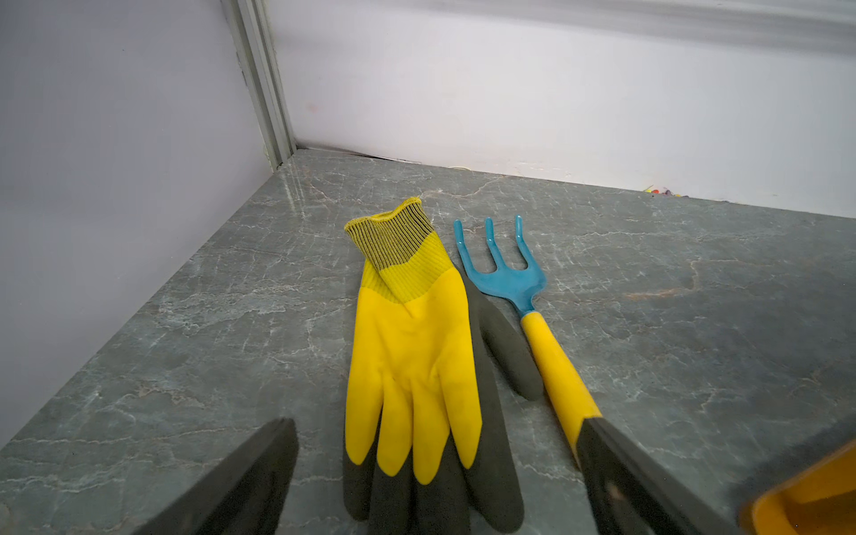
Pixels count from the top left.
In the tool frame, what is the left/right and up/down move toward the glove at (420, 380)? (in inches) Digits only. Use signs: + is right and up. [-0.2, -2.2]
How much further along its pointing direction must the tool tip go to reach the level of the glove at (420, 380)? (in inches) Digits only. 2.9
